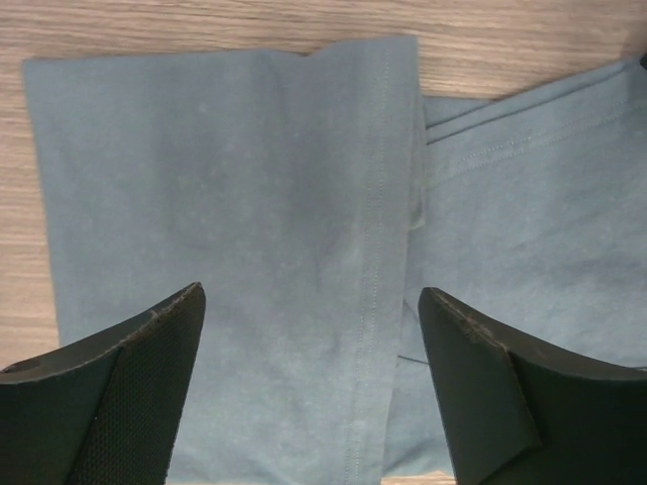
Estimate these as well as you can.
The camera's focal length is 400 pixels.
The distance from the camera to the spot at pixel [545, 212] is 22.3 cm.
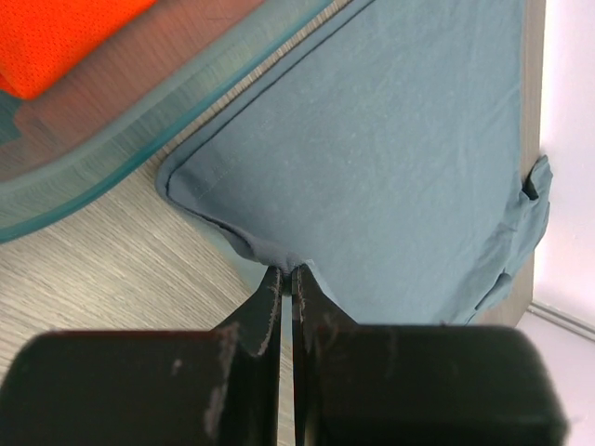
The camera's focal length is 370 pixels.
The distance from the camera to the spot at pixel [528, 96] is 46.4 cm.
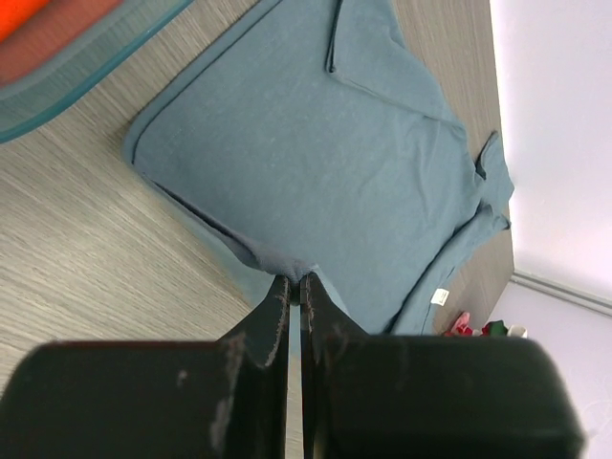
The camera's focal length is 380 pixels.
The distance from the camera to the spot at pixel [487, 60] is 51.1 cm.
